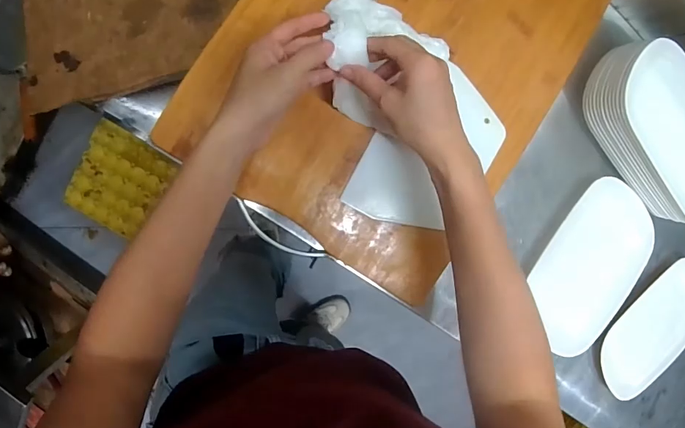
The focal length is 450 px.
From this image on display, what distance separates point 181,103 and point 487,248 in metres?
0.323

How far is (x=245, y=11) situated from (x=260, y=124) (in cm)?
17.4

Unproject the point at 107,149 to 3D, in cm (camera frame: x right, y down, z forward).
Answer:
(-68.1, -21.1, 119.1)

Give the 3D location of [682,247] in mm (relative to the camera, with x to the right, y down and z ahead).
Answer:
(519, 27, 544)

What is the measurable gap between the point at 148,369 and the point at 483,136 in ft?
1.301

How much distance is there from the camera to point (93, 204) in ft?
3.945

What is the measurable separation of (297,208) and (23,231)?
1.189 m

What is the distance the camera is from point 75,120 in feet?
3.853

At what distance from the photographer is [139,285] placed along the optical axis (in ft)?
0.980

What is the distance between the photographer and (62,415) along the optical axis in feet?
0.710

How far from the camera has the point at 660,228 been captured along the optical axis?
508mm

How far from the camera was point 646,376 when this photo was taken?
1.757 ft

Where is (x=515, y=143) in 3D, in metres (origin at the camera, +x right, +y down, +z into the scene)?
(0.192, -0.083, 0.475)

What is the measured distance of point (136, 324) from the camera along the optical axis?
0.294m

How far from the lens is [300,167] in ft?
1.494

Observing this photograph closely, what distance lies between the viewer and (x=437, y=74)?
33.8cm
